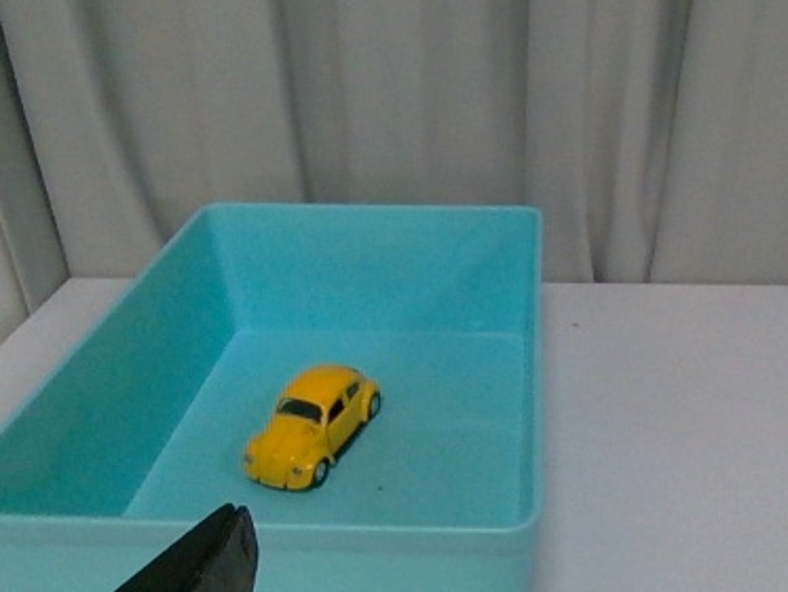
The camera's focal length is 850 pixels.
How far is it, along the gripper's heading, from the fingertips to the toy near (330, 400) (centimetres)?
31.9 centimetres ahead.
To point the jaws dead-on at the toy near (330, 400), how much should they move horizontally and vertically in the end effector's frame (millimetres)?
Move 108 millimetres left and 204 millimetres down.
